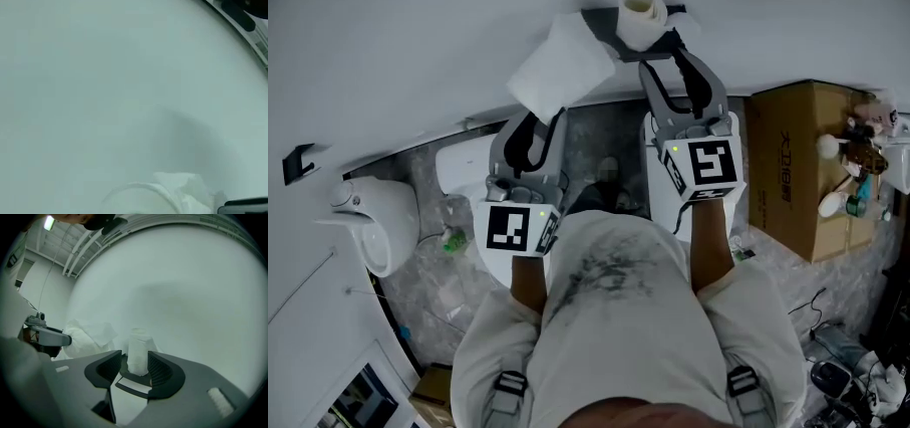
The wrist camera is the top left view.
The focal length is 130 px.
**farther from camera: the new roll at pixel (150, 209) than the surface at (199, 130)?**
no

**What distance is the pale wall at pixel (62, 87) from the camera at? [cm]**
It's 25.4 cm away.

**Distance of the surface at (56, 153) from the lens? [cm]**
About 20.1 cm.

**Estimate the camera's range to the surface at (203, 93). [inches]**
Estimated at 16.3 in.

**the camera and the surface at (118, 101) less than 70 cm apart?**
yes

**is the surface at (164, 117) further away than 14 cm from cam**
yes

